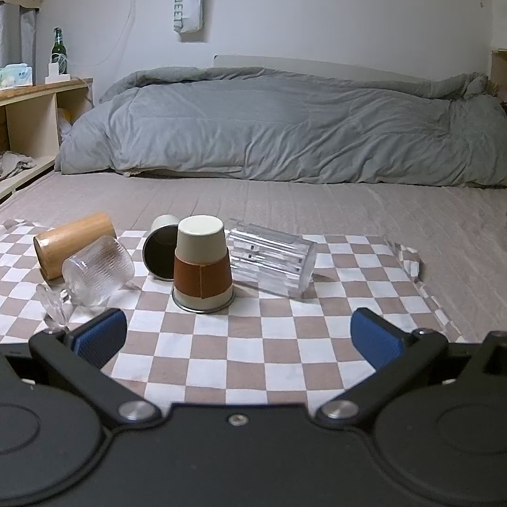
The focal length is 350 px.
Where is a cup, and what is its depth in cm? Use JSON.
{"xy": [204, 289], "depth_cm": 41.7}
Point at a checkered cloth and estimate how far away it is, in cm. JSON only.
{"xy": [271, 348], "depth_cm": 37.5}
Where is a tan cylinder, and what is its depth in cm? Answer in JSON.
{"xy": [56, 245], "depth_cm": 45.0}
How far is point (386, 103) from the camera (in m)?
1.25
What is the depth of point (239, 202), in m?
0.97
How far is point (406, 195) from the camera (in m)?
1.05
